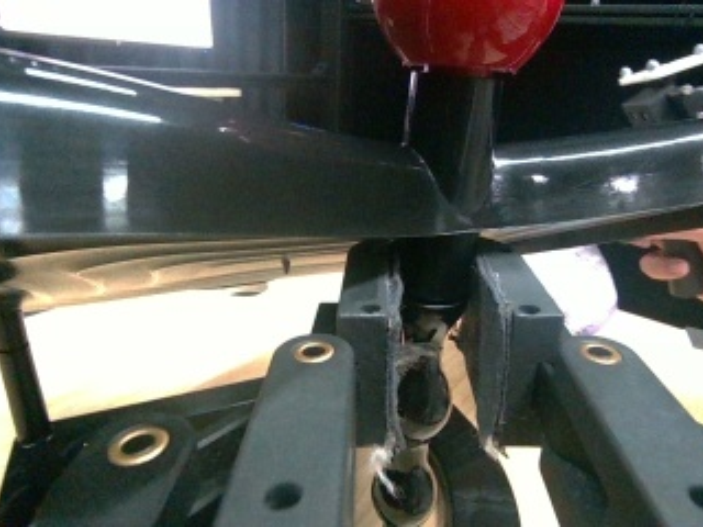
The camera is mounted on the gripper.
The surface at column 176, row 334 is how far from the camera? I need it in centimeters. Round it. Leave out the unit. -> 44
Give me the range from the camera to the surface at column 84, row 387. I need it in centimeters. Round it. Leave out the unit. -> 36
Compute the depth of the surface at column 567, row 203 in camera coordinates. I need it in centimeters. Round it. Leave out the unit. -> 9
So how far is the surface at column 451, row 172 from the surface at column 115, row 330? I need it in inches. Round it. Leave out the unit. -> 17
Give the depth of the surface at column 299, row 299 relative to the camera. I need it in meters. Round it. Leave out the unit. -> 0.51
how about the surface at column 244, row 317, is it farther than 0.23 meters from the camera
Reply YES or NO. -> YES.
